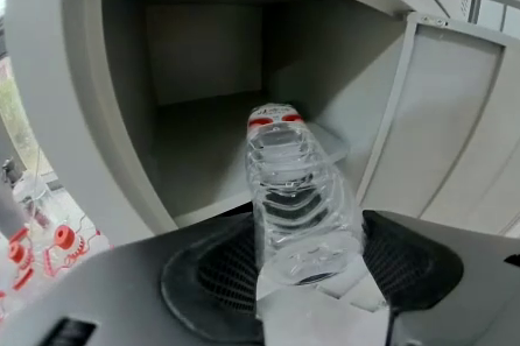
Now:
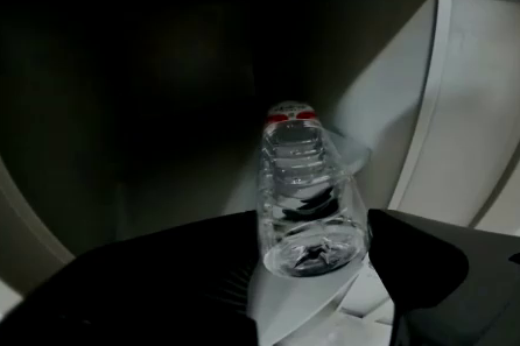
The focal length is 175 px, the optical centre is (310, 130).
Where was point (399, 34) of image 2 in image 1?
[377, 59]
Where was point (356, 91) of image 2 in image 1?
[341, 98]
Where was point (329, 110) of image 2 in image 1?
[321, 108]
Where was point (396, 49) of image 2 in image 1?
[373, 71]
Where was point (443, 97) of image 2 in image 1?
[400, 115]
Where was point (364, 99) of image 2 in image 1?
[347, 105]
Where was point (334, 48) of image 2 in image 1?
[328, 61]
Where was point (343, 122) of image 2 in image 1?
[330, 120]
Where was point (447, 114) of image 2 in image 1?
[403, 126]
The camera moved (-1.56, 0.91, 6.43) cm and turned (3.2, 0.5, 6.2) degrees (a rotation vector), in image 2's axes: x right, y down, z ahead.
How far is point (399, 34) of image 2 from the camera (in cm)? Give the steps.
Match in image 1: (377, 59)
Lens distortion: too large to triangulate
Depth ≈ 15.8 cm
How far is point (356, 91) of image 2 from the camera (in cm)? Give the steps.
Match in image 1: (341, 98)
Lens distortion: small
Corrected for the turn = (341, 98) rotated by (-3.2, -0.5, -6.2) degrees = (336, 105)
Shift in x = 336 - 356 = -20 px
Pixels from centre = 336 - 310 = 26 px
Depth = (focal length × move right - pixels from centre × move ahead) / shift = (175 × (-1.56) - 26 × 6.43) / (-20) = (-273 - 167.18) / (-20) = -440.18 / (-20) = 22.0 cm
